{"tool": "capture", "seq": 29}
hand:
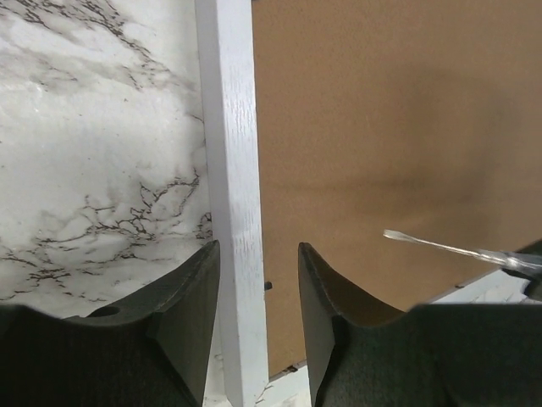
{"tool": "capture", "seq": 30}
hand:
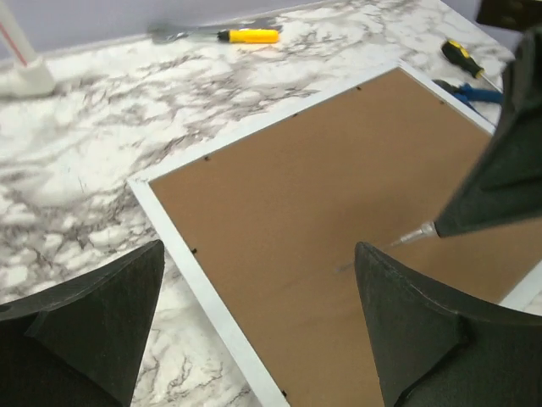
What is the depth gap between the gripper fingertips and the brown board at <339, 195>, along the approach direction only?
Approx. 0.170 metres
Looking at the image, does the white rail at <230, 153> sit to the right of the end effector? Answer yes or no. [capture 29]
No
